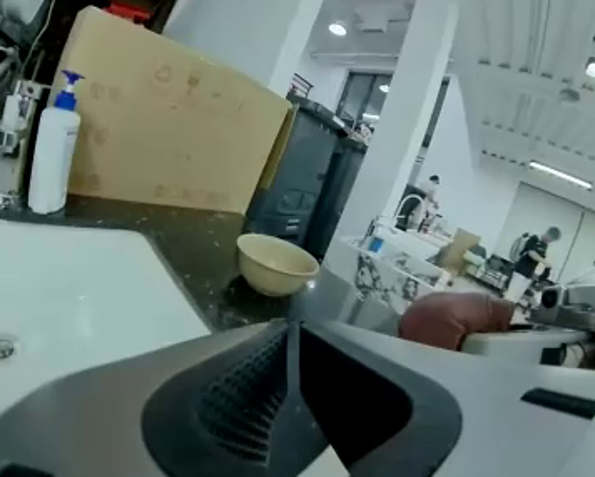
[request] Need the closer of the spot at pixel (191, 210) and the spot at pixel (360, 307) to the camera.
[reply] The spot at pixel (360, 307)
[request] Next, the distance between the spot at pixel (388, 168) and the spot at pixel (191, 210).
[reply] ~1.183 m
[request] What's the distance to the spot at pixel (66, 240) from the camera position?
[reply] ~0.263 m
